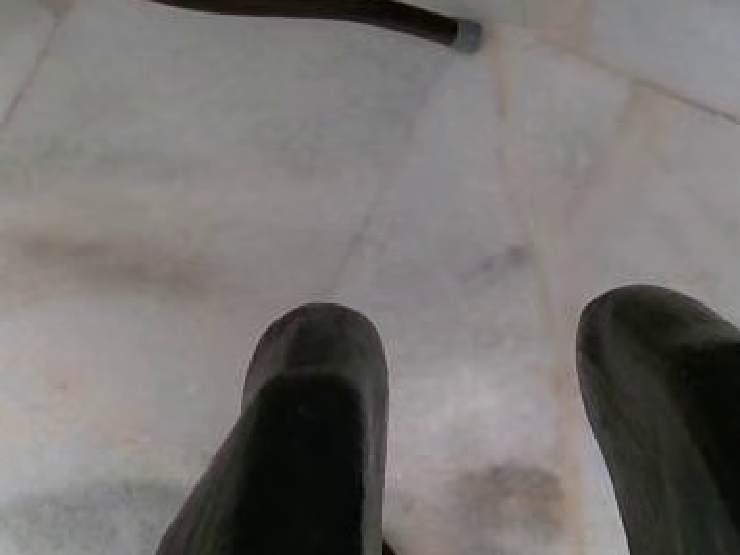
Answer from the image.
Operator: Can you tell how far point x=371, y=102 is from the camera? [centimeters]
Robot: approx. 68.2 centimeters
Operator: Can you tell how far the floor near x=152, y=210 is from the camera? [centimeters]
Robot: approx. 68.4 centimeters
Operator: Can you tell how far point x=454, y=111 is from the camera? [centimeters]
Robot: approx. 67.2 centimeters
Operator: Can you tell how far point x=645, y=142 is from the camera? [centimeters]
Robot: approx. 65.1 centimeters
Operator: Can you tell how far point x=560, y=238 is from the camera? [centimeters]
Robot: approx. 64.4 centimeters
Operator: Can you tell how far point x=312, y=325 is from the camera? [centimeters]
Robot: approx. 9.6 centimeters
